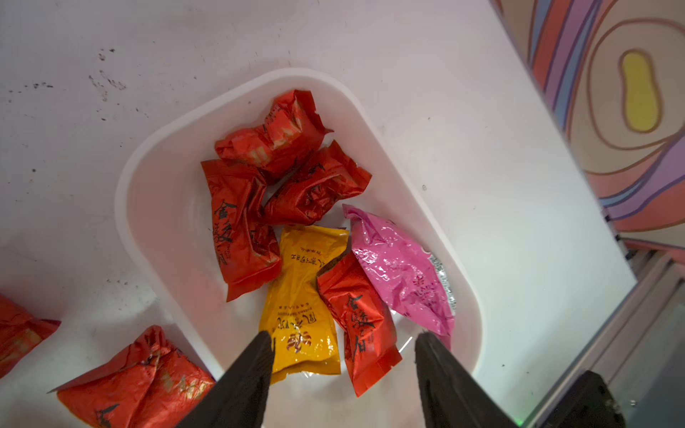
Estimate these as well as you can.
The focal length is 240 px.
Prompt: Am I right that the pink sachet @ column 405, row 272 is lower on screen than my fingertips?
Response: No.

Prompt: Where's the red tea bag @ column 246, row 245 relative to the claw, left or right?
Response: My answer: left.

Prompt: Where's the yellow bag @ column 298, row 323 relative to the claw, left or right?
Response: My answer: left.

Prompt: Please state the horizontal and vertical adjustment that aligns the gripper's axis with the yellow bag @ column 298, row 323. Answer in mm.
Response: It's 29 mm left and 45 mm down in the gripper's frame.

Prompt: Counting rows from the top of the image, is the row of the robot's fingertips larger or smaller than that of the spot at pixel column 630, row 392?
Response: The row number is smaller for the robot's fingertips.

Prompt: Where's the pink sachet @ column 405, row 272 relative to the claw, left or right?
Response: My answer: right.

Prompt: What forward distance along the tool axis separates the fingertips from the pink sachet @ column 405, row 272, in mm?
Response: About 86 mm, forward only.

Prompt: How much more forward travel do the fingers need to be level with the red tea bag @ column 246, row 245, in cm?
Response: Estimated 8.2 cm.

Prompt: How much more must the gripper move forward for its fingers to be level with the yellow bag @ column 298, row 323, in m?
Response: Approximately 0.047 m.

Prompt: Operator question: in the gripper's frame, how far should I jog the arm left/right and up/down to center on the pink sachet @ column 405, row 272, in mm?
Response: Move 49 mm right and 38 mm down.

